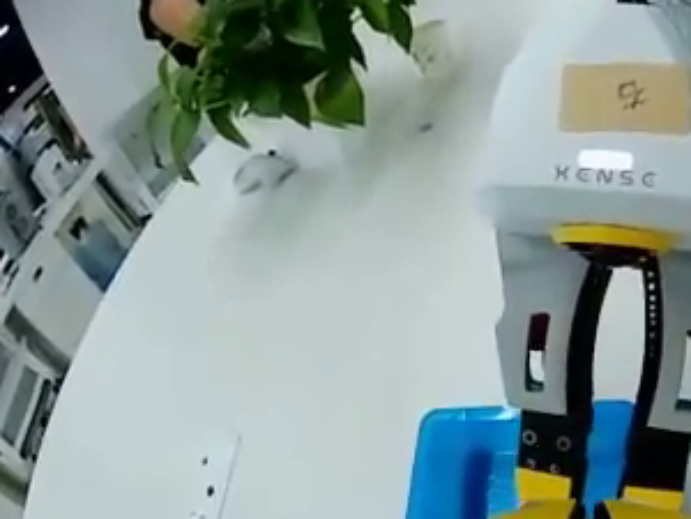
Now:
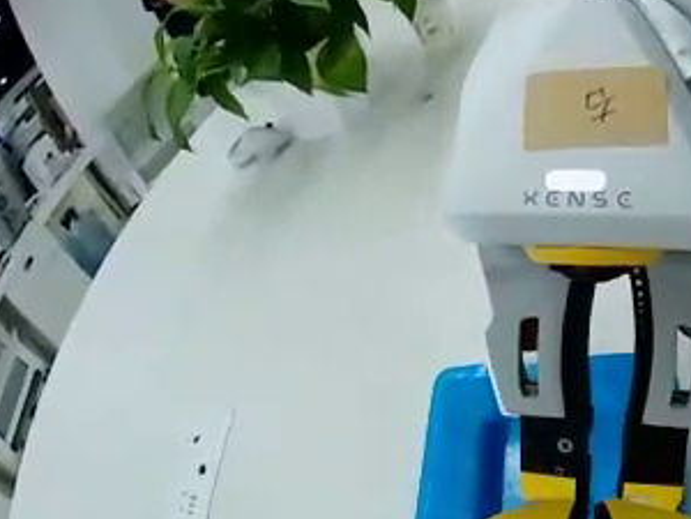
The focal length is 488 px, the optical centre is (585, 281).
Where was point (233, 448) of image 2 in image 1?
[240, 471]
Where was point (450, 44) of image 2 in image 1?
[447, 73]
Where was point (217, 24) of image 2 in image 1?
[217, 58]
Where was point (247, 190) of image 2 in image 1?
[251, 215]
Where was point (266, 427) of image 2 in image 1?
[270, 452]
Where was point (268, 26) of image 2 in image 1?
[267, 59]
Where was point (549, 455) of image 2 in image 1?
moved
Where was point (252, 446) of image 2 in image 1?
[257, 469]
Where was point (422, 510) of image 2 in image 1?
out of view
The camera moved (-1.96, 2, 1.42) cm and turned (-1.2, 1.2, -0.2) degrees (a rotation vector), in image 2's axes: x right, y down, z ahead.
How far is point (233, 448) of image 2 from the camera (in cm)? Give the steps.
In image 1: (240, 471)
Lens distortion: too large to triangulate
Depth by eye ≈ 28.9 cm
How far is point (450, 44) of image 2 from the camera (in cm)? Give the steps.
In image 1: (447, 73)
Lens distortion: too large to triangulate
Depth by eye ≈ 66.9 cm
